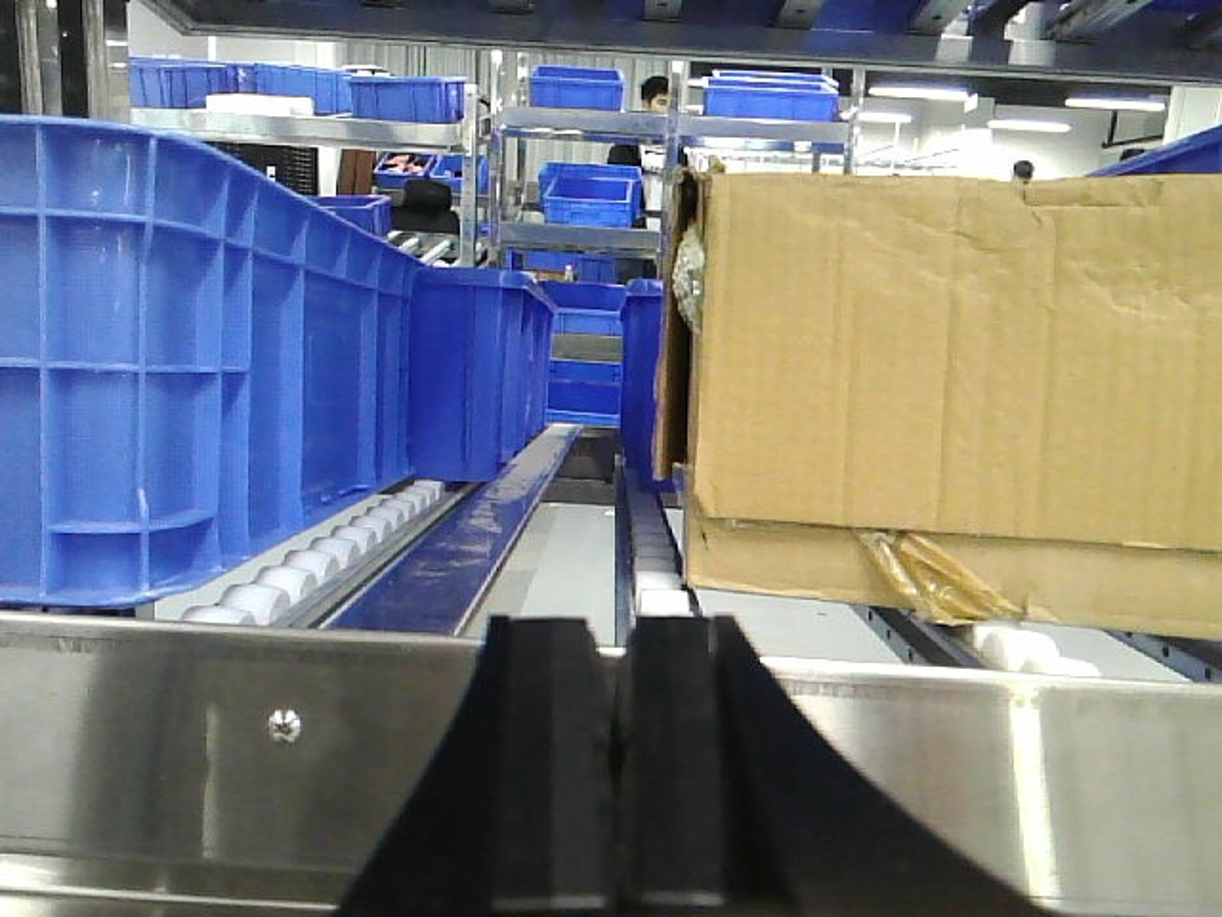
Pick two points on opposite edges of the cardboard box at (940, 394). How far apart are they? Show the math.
Real span ≈ 18.9 cm
Edge pixels: (939, 618), (941, 179)
Span in the image = √((941 − 939)² + (618 − 179)²) = 439 px
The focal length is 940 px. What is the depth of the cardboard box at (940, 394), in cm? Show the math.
Depth = focal length × real span ÷ span in the image = 940 × 18.9 ÷ 439 = 40.5 cm
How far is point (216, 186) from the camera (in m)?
0.346
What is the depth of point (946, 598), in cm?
41.4
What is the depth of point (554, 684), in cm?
9.8
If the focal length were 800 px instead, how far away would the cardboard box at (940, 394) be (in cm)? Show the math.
Depth = focal length × real span ÷ span in the image = 800 × 18.9 ÷ 439 = 34.4 cm
